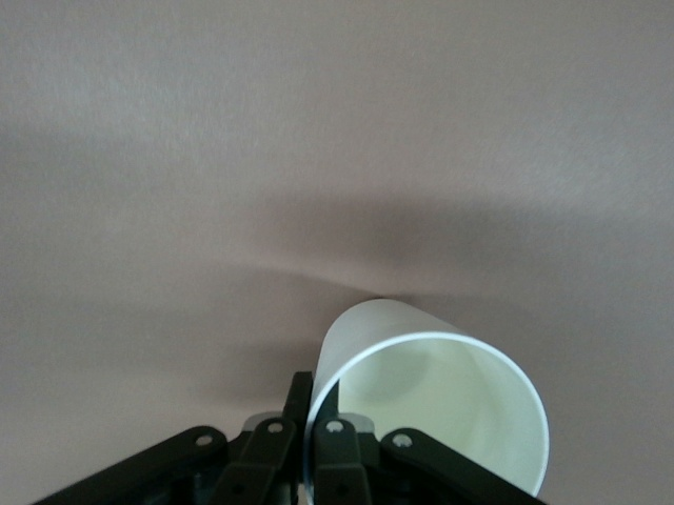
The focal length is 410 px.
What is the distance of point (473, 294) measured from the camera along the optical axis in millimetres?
210

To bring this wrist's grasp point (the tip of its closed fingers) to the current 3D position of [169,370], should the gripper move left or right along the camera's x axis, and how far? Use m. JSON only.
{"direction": "left", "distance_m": 0.079}

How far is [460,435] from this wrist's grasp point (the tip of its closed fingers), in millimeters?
63

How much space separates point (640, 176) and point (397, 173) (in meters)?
0.12

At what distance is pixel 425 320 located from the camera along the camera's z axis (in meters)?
0.15

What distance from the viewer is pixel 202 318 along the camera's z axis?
0.676ft

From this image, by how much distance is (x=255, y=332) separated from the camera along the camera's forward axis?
20.9 centimetres

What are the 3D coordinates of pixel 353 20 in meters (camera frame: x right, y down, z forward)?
(0.006, -0.106, 0.181)

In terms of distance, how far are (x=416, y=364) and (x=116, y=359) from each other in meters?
0.15

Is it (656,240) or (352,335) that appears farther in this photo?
(656,240)

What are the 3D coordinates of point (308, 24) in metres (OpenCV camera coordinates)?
(-0.014, -0.104, 0.181)

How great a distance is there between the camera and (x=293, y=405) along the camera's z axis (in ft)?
0.45

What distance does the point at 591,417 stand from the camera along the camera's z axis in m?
0.23

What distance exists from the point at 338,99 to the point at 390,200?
0.173 ft

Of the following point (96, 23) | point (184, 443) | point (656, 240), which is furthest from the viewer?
point (656, 240)

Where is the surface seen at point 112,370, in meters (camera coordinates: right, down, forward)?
(-0.118, 0.059, 0.209)

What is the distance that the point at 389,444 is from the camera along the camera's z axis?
110mm

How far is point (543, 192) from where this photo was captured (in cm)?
20.1

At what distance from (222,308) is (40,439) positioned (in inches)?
4.84

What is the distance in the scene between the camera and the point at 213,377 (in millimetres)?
213

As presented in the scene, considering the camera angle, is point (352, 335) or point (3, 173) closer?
point (352, 335)

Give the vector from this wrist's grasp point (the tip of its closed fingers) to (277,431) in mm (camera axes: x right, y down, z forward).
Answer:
(-8, -12, -47)

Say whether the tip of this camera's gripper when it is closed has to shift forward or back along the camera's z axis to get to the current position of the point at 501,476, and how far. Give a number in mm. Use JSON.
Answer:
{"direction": "back", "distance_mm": 24}

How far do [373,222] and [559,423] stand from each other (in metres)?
0.16

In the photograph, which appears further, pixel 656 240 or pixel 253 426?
pixel 656 240

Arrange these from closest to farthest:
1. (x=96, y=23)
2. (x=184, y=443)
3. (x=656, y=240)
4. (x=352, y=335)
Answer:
(x=184, y=443) → (x=352, y=335) → (x=96, y=23) → (x=656, y=240)

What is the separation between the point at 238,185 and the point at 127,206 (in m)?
0.05
